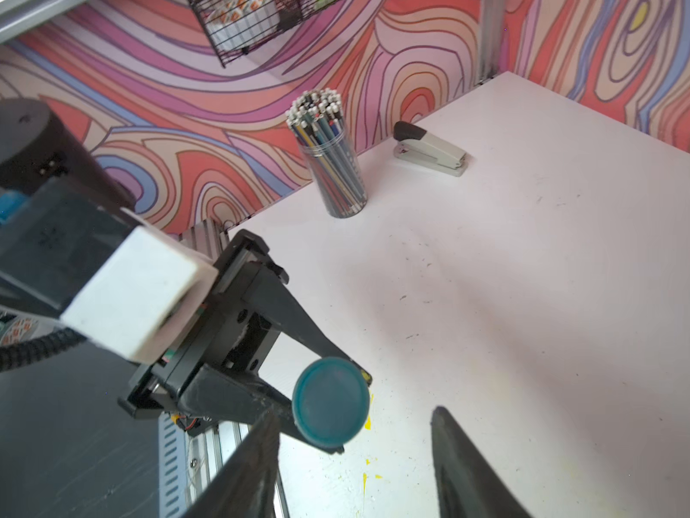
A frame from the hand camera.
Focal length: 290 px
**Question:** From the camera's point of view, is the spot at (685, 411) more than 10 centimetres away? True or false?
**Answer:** true

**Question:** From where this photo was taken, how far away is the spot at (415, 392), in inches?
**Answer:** I'd say 13.8 inches.

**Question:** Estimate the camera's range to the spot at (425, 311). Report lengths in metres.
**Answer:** 0.399 metres or so.

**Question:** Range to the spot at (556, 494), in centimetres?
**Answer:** I'd estimate 26.7 centimetres.

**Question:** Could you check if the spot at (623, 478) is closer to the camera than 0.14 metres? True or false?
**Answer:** false

